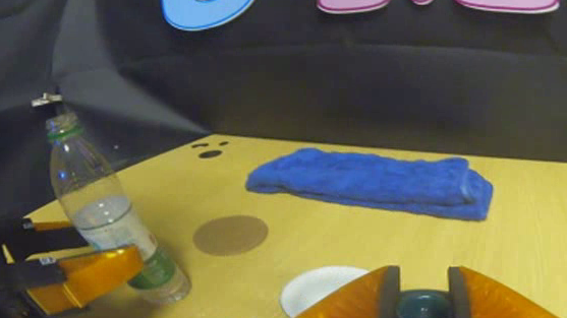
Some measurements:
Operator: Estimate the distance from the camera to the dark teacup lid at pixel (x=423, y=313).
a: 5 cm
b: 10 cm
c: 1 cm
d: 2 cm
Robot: b
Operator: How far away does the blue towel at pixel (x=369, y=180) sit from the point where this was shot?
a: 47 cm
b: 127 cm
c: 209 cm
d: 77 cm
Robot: a
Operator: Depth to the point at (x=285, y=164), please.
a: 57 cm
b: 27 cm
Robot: a
